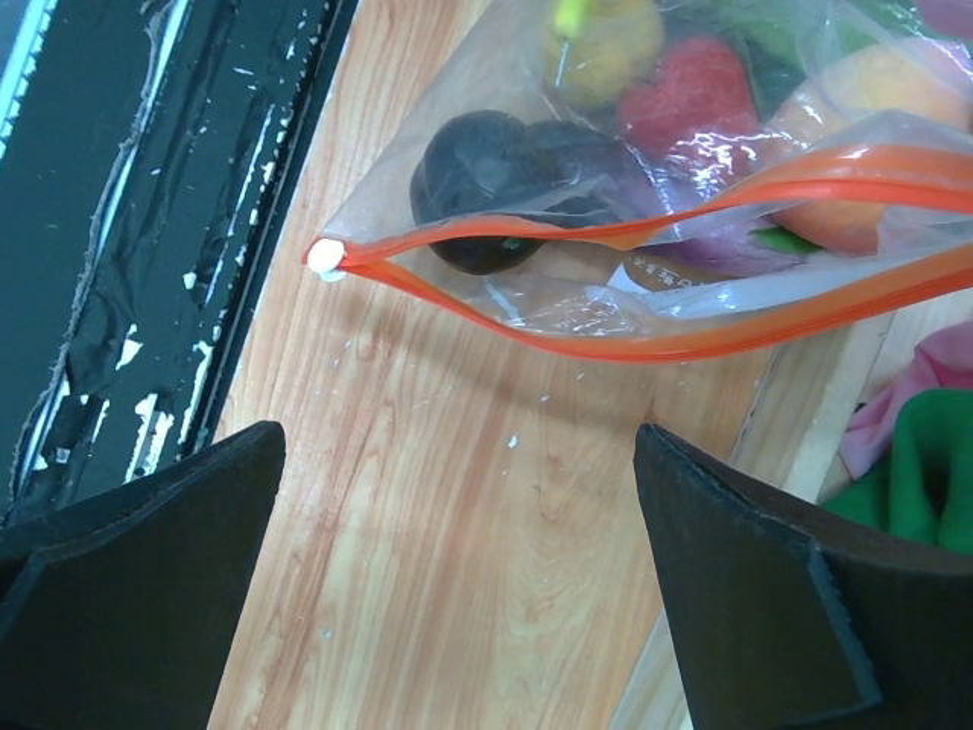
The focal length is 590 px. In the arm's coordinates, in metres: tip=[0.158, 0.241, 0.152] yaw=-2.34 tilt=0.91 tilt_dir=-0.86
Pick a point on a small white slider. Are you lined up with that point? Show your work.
Small white slider: at (323, 259)
Spot straight below the gripper: (432, 413)
Offset right in the picture ≈ -0.045 m
Offset up in the picture ≈ 0.062 m
Picture right, in the arm's axes = (cos(yaw), sin(yaw)) = (cos(-2.34), sin(-2.34)) = (-0.696, -0.718)
Picture up, in the arm's axes = (-sin(yaw), cos(yaw)) = (0.718, -0.696)
Move = offset right × picture right + offset up × picture up = -0.045 × (-0.696, -0.718) + 0.062 × (0.718, -0.696) = (0.076, -0.011) m
Goal = tip + move = (0.158, 0.241) + (0.076, -0.011) = (0.234, 0.230) m
Distance to move = √(0.076² + (-0.011)²) = 0.077 m
Lined up (within 0.02 m)? 0.077 ≥ 0.02, so no
